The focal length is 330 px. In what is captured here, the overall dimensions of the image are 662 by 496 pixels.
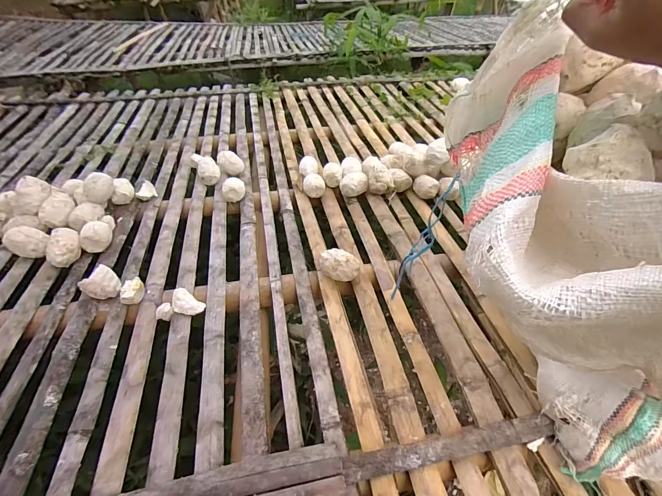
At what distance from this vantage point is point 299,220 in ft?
3.003

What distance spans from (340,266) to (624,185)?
490 mm

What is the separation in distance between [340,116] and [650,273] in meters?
1.314

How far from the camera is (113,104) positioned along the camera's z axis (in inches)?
56.36

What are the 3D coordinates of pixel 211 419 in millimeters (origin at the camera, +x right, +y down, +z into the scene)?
(-189, 274, 529)

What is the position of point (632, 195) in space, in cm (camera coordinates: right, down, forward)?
(24.4, -4.2, 26.9)

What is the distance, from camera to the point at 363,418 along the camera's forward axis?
21.05 inches

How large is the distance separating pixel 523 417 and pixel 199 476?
19.73 inches

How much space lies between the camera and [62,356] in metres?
0.601

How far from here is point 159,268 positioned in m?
0.767

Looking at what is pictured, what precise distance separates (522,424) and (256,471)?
0.413 meters

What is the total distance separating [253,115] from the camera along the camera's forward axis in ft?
4.633

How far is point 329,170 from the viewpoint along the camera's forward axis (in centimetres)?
102.5

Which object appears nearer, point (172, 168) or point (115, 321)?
point (115, 321)

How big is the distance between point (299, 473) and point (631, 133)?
0.550 meters

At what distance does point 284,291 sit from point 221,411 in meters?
0.265

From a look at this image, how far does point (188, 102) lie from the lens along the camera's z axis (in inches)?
58.88

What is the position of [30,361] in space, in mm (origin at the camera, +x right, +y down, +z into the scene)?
(-538, 203, 596)

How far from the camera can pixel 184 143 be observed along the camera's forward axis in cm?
122.5

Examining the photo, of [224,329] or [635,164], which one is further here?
[224,329]

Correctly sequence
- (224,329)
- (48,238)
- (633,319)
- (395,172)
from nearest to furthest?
(633,319) < (224,329) < (48,238) < (395,172)

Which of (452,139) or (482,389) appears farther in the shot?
(482,389)

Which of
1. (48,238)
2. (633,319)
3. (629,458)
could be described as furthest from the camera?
(48,238)
